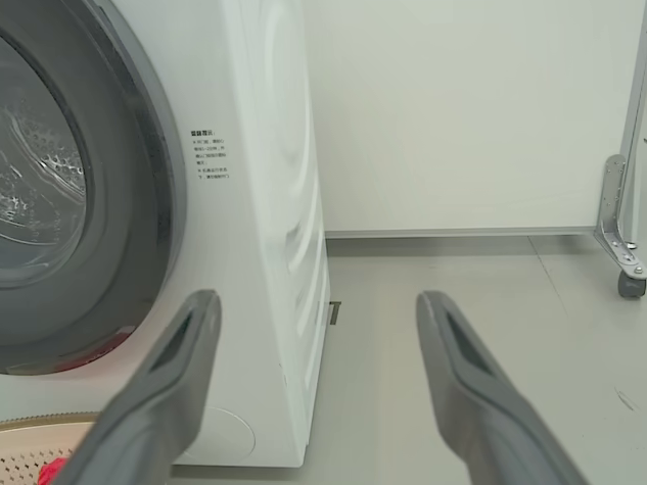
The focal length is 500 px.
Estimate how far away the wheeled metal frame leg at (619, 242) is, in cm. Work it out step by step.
Actual span ≈ 26.9 cm
Endpoints: (605, 169), (631, 297)
Span in the image = √((631 - 605)² + (297 - 169)²) = 131 px
Depth = focal length · actual span / span in the image = 500 · 26.9 / 131 = 102.7 cm
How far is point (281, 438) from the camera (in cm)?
65.5
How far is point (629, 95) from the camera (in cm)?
92.1
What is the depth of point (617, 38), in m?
0.872
